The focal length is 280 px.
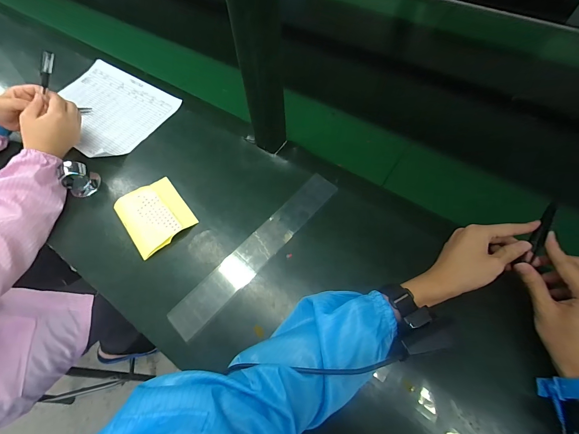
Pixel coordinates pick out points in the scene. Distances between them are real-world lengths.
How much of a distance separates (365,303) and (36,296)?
660 mm

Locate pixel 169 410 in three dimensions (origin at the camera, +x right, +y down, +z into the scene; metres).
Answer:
(-0.091, 0.147, 0.210)

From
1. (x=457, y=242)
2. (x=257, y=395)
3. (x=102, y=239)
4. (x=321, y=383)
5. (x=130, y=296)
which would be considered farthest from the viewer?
(x=102, y=239)

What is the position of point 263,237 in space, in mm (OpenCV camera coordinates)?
(-41, 33, 432)

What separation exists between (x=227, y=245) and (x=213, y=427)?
0.264 metres

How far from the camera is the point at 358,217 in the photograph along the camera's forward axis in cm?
45.8

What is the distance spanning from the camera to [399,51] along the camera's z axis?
90.3cm

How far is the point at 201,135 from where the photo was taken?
54.3 centimetres

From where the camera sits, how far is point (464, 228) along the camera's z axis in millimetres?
370

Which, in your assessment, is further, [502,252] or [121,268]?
[121,268]

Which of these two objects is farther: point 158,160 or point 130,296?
point 158,160

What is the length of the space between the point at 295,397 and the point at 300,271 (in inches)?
6.42

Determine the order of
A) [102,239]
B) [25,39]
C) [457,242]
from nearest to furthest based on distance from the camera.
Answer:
[457,242], [102,239], [25,39]

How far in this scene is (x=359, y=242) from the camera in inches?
17.42

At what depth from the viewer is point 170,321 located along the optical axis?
1.267 ft

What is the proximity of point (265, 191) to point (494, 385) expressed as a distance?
16.21 inches

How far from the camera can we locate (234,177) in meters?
0.498

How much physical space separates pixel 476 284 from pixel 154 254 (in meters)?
0.448

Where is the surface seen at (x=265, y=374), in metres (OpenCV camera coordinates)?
(-0.024, 0.155, 0.271)

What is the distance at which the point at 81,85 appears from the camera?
654mm

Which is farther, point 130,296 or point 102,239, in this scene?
point 102,239

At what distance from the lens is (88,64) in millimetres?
691

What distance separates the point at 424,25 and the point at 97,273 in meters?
1.039
